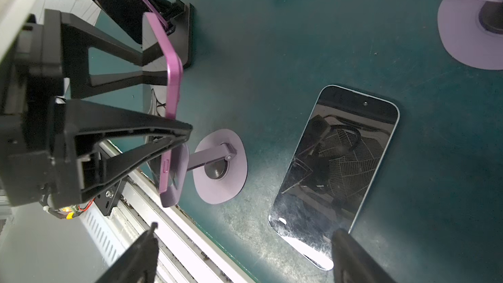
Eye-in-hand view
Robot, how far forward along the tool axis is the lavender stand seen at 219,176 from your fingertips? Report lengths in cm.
15.3 cm

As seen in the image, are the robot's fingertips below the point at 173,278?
No

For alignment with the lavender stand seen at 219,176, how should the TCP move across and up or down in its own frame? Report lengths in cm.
Left: 2.7 cm and down: 10.3 cm

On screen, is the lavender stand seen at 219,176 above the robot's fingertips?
Yes

